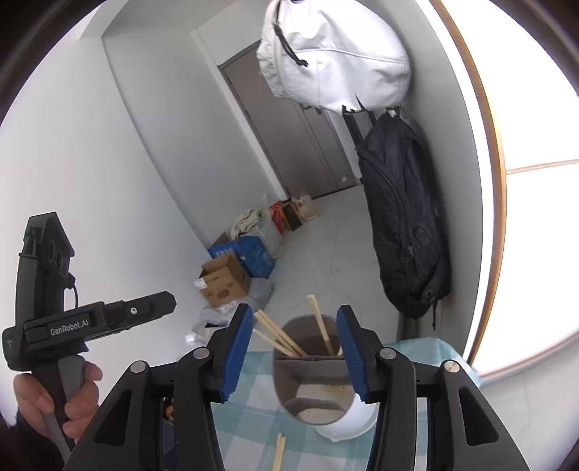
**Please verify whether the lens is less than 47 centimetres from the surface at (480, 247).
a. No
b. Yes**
b. Yes

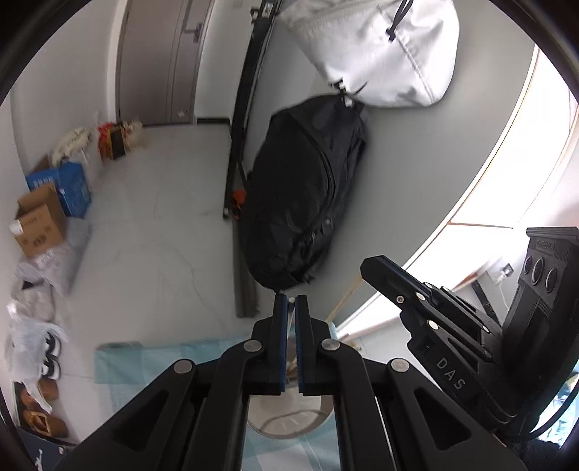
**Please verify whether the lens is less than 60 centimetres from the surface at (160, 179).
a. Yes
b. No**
b. No

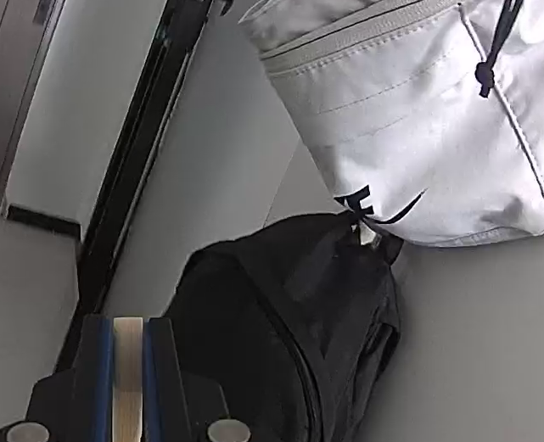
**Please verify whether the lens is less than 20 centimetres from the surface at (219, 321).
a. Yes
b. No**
b. No

